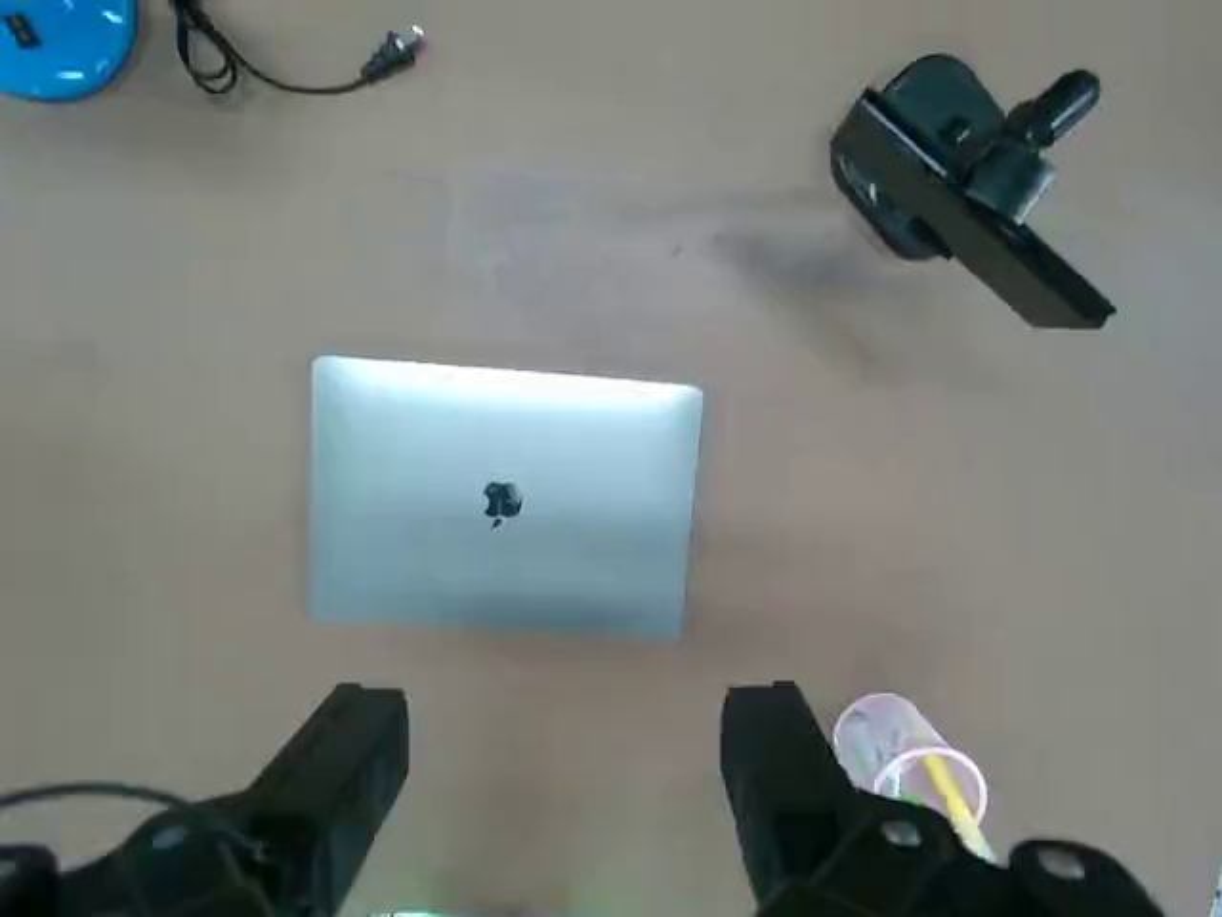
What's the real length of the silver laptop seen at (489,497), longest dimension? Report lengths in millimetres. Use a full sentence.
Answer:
Along its longest axis, the silver laptop seen at (489,497) measures 305 millimetres.
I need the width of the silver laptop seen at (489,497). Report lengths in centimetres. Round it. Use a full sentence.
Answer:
The real-world width of the silver laptop seen at (489,497) is close to 21 centimetres.
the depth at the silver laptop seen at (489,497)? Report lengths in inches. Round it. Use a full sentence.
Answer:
The silver laptop seen at (489,497) sits 23 inches from the camera.
